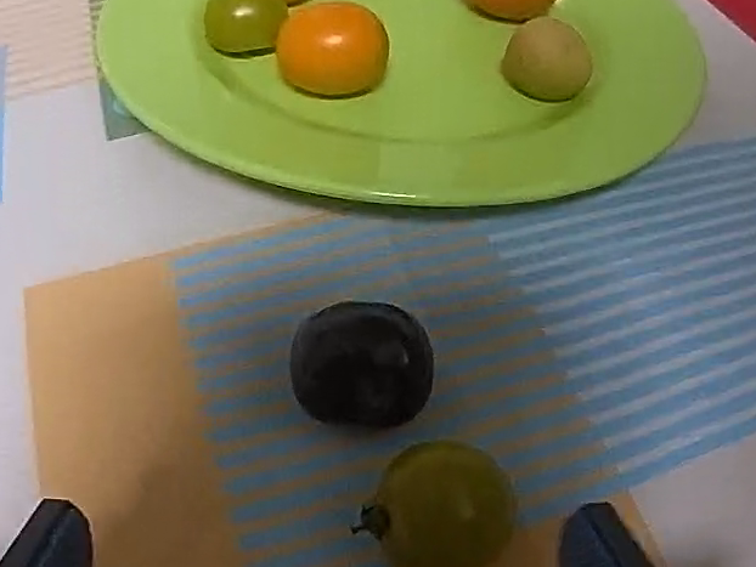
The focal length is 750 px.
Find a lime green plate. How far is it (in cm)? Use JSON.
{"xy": [444, 135], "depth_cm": 22.1}
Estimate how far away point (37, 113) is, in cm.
24.0
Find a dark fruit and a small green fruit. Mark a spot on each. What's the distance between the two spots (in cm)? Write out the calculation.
Dark fruit: at (364, 359), depth ≈ 15.1 cm
Small green fruit: at (242, 15), depth ≈ 23.5 cm
Difference across the image ≈ 11.5 cm
Depth difference = 23.5 − 15.1 = 8.4 cm
Distance = √(difference across the image² + depth difference²) = √(11.5² + 8.4²) = 14.2 cm
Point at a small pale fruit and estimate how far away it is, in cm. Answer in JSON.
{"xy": [546, 63], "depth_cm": 21.9}
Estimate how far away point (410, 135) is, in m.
0.22
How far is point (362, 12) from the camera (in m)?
0.22
